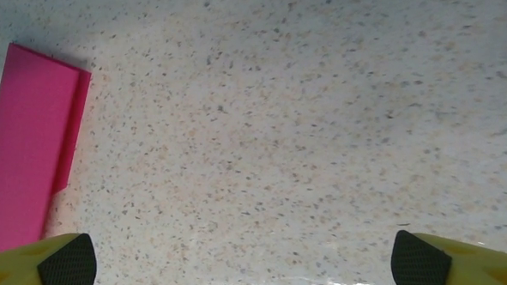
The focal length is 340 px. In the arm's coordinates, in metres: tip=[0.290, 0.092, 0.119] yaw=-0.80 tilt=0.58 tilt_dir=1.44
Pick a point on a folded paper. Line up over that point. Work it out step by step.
Folded paper: pixel (25, 148)
Spot straight below the gripper: (314, 181)
Offset right in the picture: about -0.234 m
Offset up in the picture: about 0.014 m
Picture right, in the arm's axes = (cos(yaw), sin(yaw)) = (cos(-0.80), sin(-0.80)) = (0.697, -0.717)
Picture up, in the arm's axes = (-sin(yaw), cos(yaw)) = (0.717, 0.697)
Move = offset right * picture right + offset up * picture up = -0.234 * (0.697, -0.717) + 0.014 * (0.717, 0.697) = (-0.153, 0.178) m
Goal = tip + move = (0.290, 0.092) + (-0.153, 0.178) = (0.137, 0.270) m
Length of the move = sqrt((-0.153)^2 + 0.178^2) = 0.235 m
Lined up before moving (within 0.02 m)? 0.235 >= 0.02, so no
